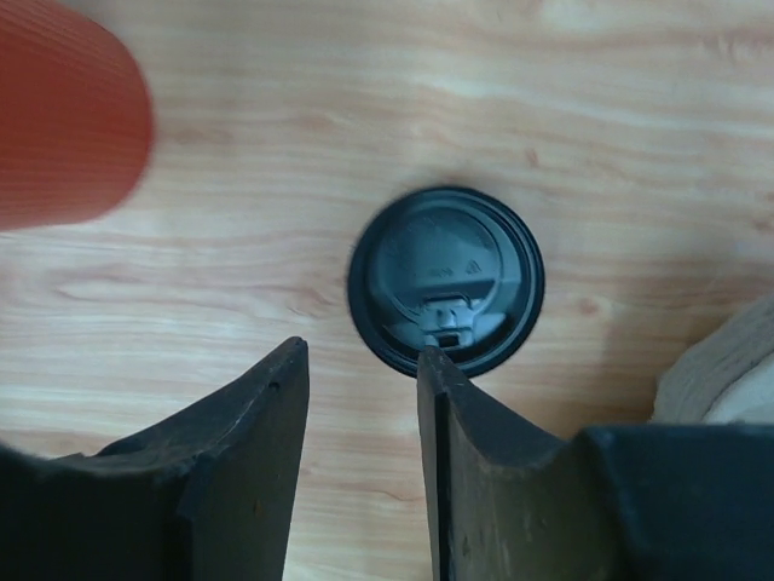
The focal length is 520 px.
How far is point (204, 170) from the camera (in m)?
0.266
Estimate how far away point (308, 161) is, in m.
0.264
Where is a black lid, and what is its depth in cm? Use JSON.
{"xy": [445, 272], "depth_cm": 25.4}
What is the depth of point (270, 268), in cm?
27.5
